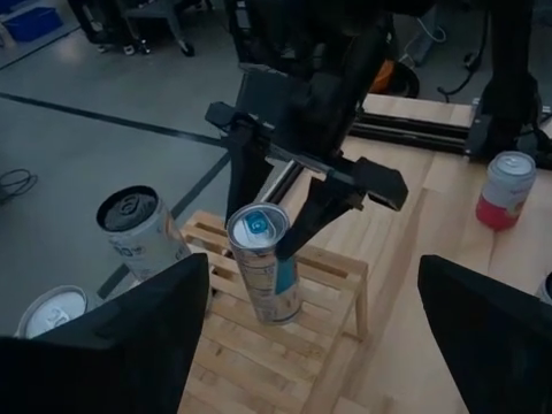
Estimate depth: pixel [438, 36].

114.7 inches

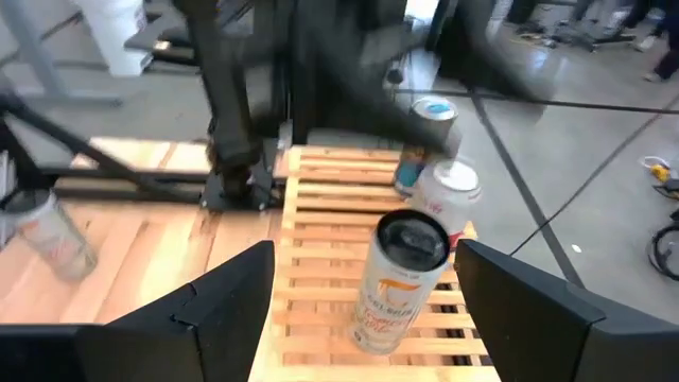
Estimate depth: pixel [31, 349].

1.4 inches

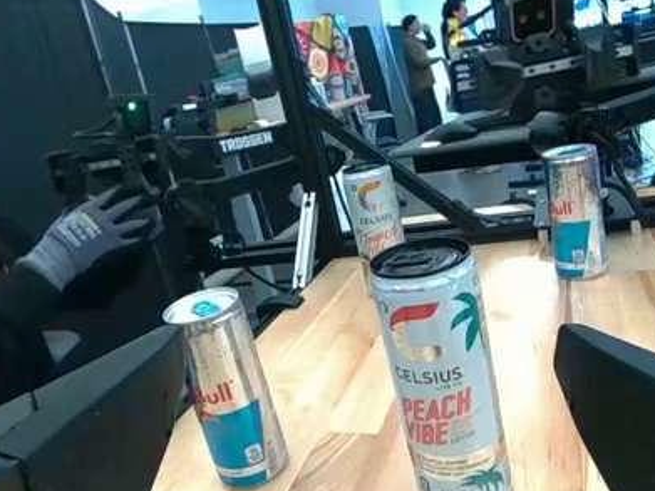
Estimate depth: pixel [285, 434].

17.2 inches

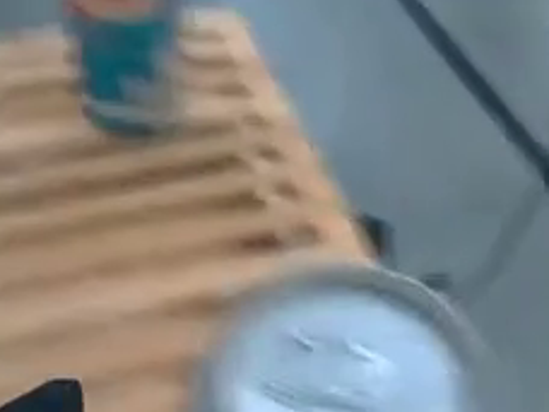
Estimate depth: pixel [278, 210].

14.0 inches

